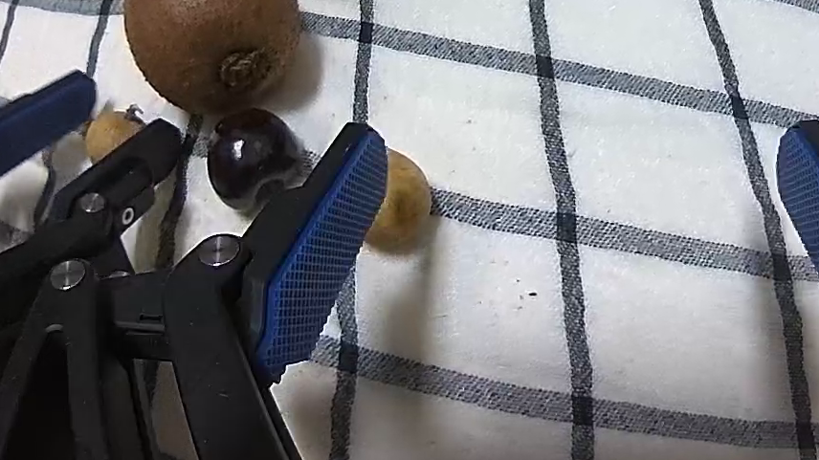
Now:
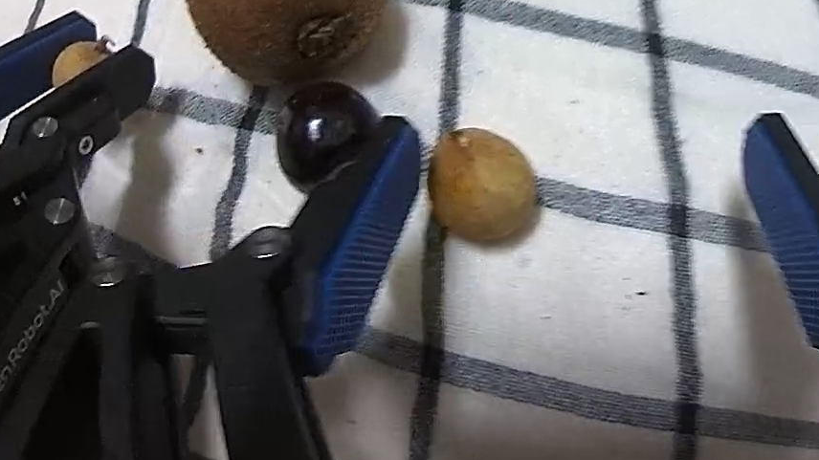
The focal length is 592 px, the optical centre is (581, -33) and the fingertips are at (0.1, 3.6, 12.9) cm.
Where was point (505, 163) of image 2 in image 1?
[405, 178]
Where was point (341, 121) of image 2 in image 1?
[259, 143]
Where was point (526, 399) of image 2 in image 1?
[432, 391]
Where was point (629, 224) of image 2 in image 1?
[520, 231]
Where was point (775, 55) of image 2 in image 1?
[660, 72]
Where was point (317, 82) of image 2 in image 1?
[242, 109]
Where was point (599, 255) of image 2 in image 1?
[492, 260]
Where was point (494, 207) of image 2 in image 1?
[391, 217]
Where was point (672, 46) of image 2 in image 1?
[560, 67]
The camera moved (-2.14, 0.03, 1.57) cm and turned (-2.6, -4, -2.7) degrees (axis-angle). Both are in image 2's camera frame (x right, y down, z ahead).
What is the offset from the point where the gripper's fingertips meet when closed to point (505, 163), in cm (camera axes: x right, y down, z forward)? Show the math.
Same point in image 1: (405, 178)
Lens distortion: too large to triangulate
Depth ≈ 12.6 cm
Right of the camera ≈ -1.7 cm
Down from the camera ≈ 4.4 cm
Offset = (right, down, depth) - fingertips = (-1.7, 4.4, 12.6) - (0.1, 3.6, 12.9) = (-1.8, 0.8, -0.3) cm
Between the fingers? yes
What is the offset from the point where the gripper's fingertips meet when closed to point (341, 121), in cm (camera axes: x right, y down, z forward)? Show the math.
Same point in image 1: (259, 143)
Lens distortion: too large to triangulate
Depth ≈ 12.9 cm
Right of the camera ≈ -5.7 cm
Down from the camera ≈ 3.7 cm
Offset = (right, down, depth) - fingertips = (-5.7, 3.7, 12.9) - (0.1, 3.6, 12.9) = (-5.8, 0.1, 0.0) cm
Between the fingers? no
